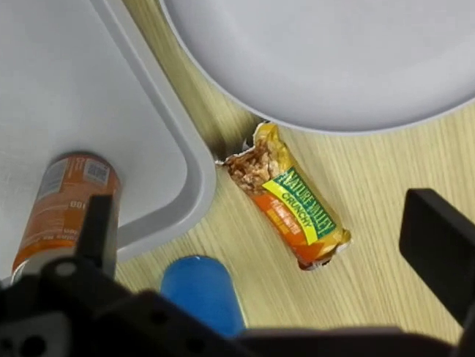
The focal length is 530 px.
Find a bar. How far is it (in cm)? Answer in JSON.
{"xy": [293, 207], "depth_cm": 37.1}
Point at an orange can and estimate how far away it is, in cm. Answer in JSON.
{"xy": [67, 207], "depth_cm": 31.9}
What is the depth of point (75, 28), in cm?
33.1
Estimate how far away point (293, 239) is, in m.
0.39
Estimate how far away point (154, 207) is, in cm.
40.0
